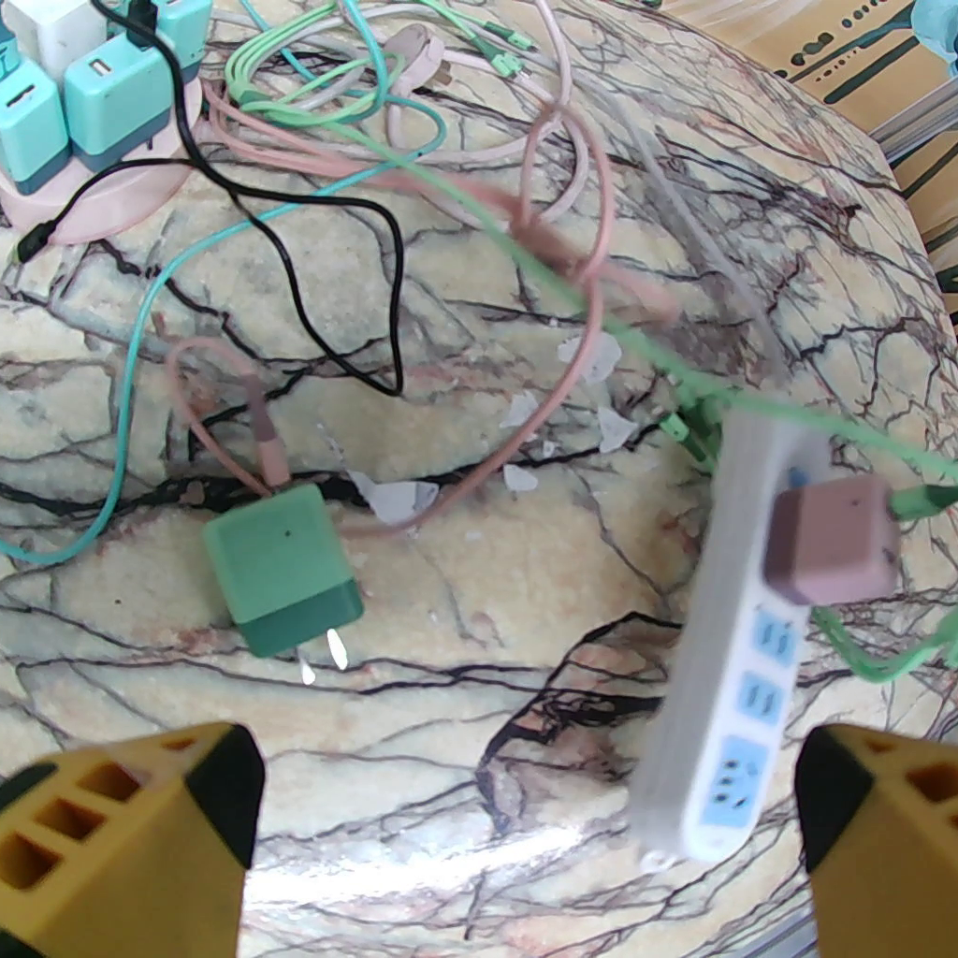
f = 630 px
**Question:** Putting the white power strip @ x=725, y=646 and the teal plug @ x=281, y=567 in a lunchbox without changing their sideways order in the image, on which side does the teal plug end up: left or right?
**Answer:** left

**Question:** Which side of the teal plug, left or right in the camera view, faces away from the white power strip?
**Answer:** left

